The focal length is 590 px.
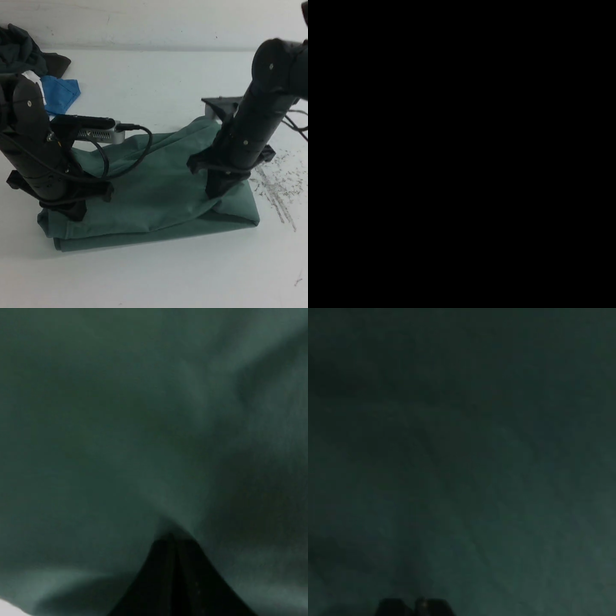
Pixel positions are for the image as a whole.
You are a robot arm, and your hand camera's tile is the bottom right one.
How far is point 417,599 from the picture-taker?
0.124 meters

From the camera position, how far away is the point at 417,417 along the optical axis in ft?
0.437

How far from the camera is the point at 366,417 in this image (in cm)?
12.9

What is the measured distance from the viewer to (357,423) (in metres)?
0.128

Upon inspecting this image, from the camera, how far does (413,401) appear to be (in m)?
0.133

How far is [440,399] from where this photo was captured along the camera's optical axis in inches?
5.33

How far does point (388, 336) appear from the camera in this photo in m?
0.131

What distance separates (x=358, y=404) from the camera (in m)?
0.129

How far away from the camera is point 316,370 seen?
12.6 cm

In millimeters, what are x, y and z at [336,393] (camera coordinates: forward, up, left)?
(128, 15, 28)
